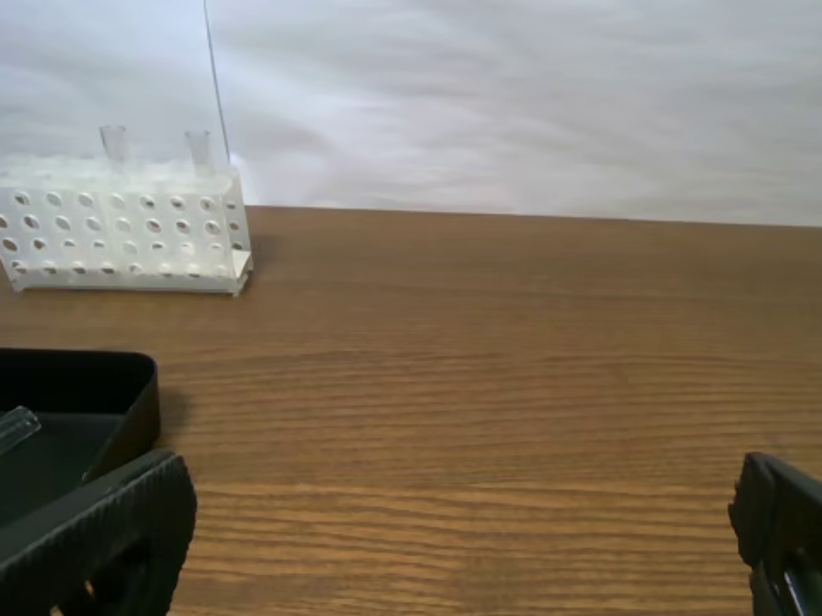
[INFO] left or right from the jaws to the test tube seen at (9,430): left
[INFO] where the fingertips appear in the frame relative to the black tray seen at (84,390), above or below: below
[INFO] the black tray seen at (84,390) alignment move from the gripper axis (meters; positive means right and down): -0.225, 0.121
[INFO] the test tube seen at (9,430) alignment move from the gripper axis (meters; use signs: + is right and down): -0.261, 0.135
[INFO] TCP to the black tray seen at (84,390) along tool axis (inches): 7.4
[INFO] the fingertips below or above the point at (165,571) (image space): above
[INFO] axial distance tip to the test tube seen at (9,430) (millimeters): 169
